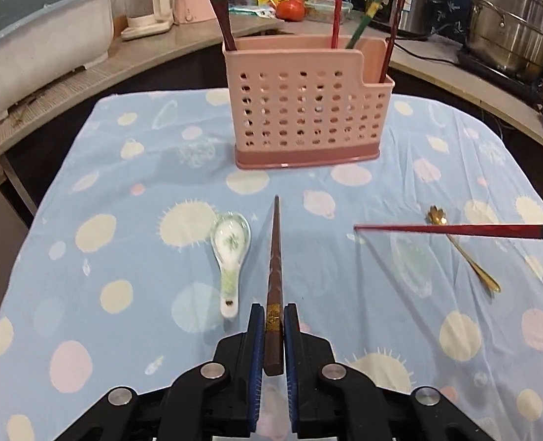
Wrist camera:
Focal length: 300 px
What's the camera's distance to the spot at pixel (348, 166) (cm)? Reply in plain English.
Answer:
The distance between the lens and the spot at pixel (348, 166) is 35.9 centimetres.
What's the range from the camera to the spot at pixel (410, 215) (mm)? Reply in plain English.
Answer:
The distance between the lens and the spot at pixel (410, 215) is 307 millimetres.
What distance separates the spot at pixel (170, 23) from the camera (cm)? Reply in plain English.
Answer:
Relative to the camera, the spot at pixel (170, 23) sits at a depth of 68.4 centimetres.
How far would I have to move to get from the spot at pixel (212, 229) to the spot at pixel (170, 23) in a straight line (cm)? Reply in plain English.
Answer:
The distance of the spot at pixel (212, 229) from the spot at pixel (170, 23) is about 72.4 centimetres.
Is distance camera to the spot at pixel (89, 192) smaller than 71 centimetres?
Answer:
yes
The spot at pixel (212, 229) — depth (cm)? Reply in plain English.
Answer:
The range from the camera to the spot at pixel (212, 229) is 28.4 centimetres.
